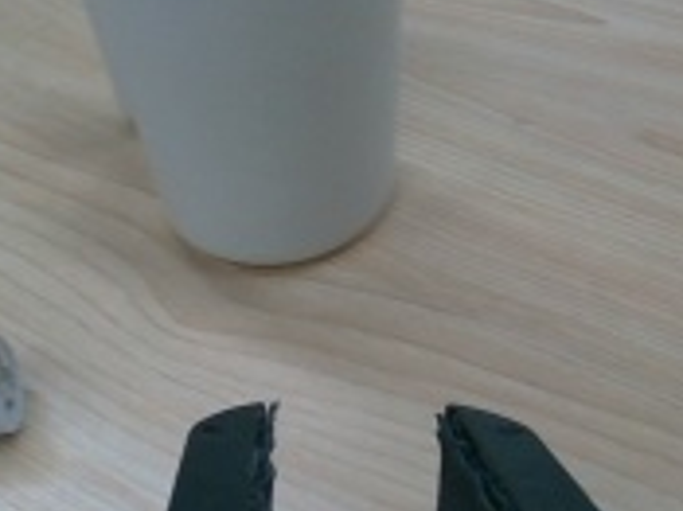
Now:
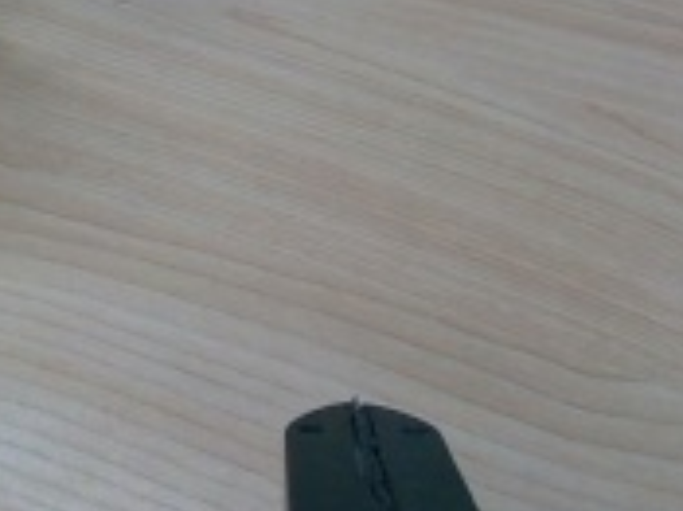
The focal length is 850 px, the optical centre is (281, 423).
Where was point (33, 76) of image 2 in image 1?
[440, 205]
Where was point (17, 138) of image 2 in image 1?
[433, 277]
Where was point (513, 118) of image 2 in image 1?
out of view
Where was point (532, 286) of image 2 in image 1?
out of view
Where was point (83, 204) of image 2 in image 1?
[512, 359]
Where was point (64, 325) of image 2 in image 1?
hidden
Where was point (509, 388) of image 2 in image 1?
out of view
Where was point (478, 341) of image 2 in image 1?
out of view
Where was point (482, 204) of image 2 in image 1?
out of view
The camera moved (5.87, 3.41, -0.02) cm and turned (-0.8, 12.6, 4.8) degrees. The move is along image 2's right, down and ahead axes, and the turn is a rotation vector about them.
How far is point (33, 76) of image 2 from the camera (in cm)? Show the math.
Same point in image 1: (440, 205)
Lens distortion: small
With the camera's turn undone = (440, 205) rotated by (0.8, -12.6, -4.8) degrees = (233, 191)
Parallax in x = 233 - 33 = 200 px
Pixels from centre = 233 - 281 = -48 px
Depth = (focal length · move right - pixels from centre · move ahead) / parallax = (850 · 5.87 - (-48) · (-0.02)) / 200 = (4989.5 - 0.96) / 200 = 4988.54 / 200 = 24.9 cm
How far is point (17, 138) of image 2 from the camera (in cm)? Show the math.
Same point in image 1: (433, 277)
Lens distortion: small
With the camera's turn undone = (433, 277) rotated by (0.8, -12.6, -4.8) degrees = (232, 262)
Parallax in x = 232 - 17 = 215 px
Pixels from centre = 232 - 281 = -49 px
Depth = (focal length · move right - pixels from centre · move ahead) / parallax = (850 · 5.87 - (-49) · (-0.02)) / 215 = (4989.5 - 0.98) / 215 = 4988.52 / 215 = 23.2 cm
